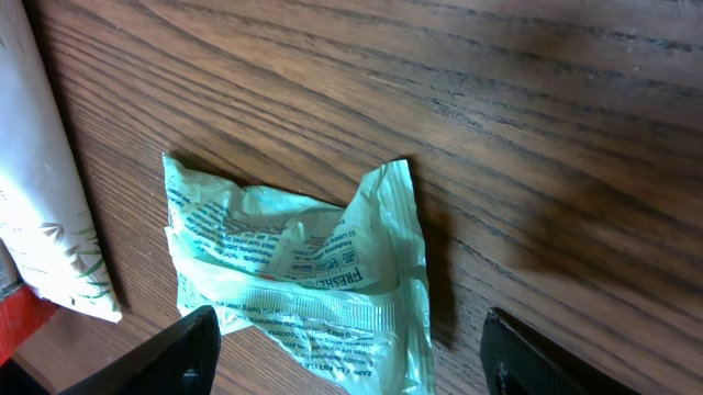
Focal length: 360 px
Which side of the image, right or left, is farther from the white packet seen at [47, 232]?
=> Right
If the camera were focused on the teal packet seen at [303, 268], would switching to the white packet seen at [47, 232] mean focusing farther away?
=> Yes
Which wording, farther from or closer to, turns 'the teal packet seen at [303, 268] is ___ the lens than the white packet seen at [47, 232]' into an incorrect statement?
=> Farther from
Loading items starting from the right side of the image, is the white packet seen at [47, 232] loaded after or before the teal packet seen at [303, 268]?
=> After
